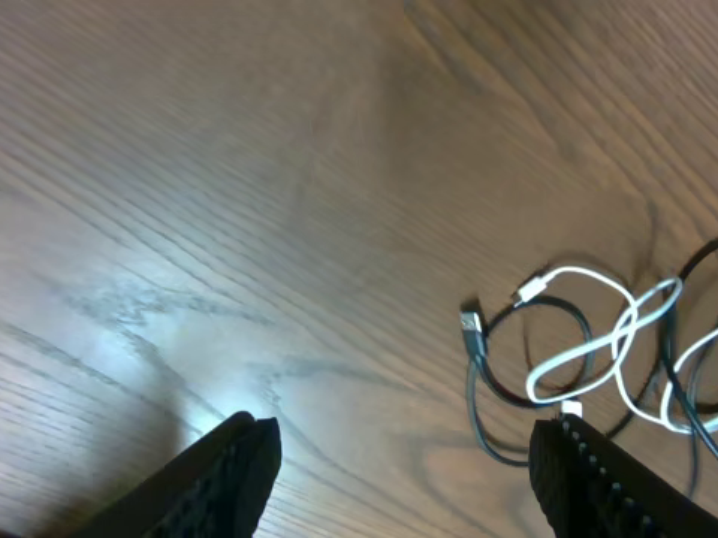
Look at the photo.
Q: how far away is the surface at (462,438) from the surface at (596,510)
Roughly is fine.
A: approximately 11 inches
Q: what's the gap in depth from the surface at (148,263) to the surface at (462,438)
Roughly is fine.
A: approximately 2 inches
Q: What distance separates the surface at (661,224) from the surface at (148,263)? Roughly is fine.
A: approximately 13 inches
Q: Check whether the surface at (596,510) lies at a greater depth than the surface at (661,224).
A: no
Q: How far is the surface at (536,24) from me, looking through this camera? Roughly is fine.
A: approximately 11 inches
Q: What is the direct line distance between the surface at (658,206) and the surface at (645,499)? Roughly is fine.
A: approximately 12 inches
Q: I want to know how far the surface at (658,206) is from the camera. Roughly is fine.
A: approximately 12 inches
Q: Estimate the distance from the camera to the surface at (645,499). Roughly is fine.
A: approximately 2 inches
